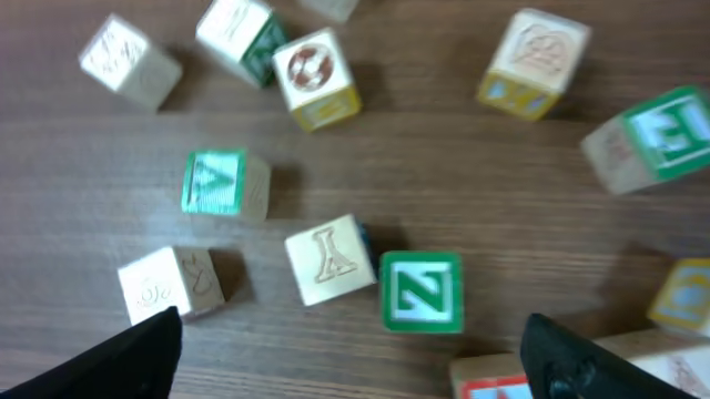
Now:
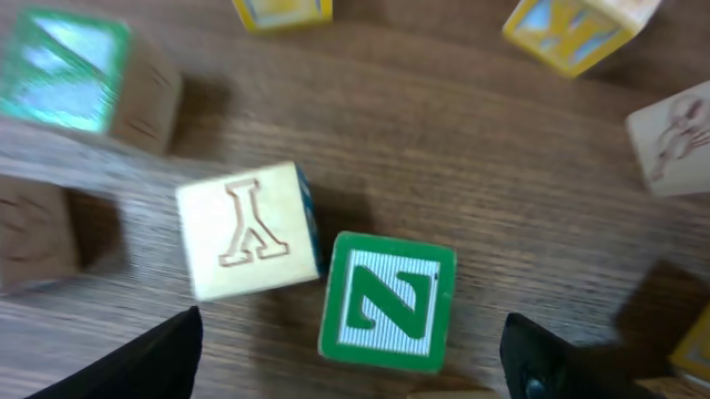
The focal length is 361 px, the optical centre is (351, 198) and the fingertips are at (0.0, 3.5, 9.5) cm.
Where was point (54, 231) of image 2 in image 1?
[209, 275]
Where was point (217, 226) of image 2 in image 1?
[311, 259]
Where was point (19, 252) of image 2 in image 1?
[197, 290]
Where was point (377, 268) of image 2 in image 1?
[411, 271]
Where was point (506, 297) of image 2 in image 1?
[513, 284]
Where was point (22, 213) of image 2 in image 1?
[196, 267]
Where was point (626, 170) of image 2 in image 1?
[587, 179]
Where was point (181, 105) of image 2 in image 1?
[271, 186]
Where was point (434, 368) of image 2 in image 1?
[456, 329]
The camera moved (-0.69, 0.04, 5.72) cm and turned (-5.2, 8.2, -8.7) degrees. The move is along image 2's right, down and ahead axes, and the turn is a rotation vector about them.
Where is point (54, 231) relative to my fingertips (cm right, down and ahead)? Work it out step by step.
Match in image 1: (209, 275)
Lens distortion: small
Corrected for the turn = (209, 275) rotated by (5.2, -8.2, 8.7) degrees = (139, 218)
Shift in x = 139 − 54 = 85 px
Pixels from centre = 139 − 351 = -212 px
Depth = (focal length × move right − pixels from centre × move ahead) ÷ shift = (361 × (-0.69) − (-212) × 5.72) ÷ 85 = (-249.09 − (-1212.64)) ÷ 85 = 963.55 ÷ 85 = 11.3 cm
Right of the camera = (x − centre x) × depth ÷ focal length = (54 − 351) × 11.3 ÷ 361 = -9.3 cm
Down from the camera = (y − centre y) × depth ÷ focal length = (231 − 198) × 11.3 ÷ 361 = 1.0 cm
Offset = (right, down, depth) − fingertips = (-9.3, 1.0, 11.3) − (0.0, 3.5, 9.5) = (-9.3, -2.5, 1.8) cm
Would closing now pinch that exact spot? no
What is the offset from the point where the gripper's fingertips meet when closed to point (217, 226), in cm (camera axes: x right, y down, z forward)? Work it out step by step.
Match in image 1: (311, 259)
Lens distortion: small
Corrected for the turn = (311, 259) rotated by (5.2, -8.2, 8.7) degrees = (252, 216)
Shift in x = 252 − 217 = 35 px
Pixels from centre = 252 − 351 = -99 px
Depth = (focal length × move right − pixels from centre × move ahead) ÷ shift = (361 × (-0.69) − (-99) × 5.72) ÷ 35 = (-249.09 − (-566.28)) ÷ 35 = 317.19 ÷ 35 = 9.1 cm
Right of the camera = (x − centre x) × depth ÷ focal length = (217 − 351) × 9.1 ÷ 361 = -3.4 cm
Down from the camera = (y − centre y) × depth ÷ focal length = (226 − 198) × 9.1 ÷ 361 = 0.7 cm
Offset = (right, down, depth) − fingertips = (-3.4, 0.7, 9.1) − (0.0, 3.5, 9.5) = (-3.4, -2.8, -0.4) cm
Would closing now pinch that exact spot? no
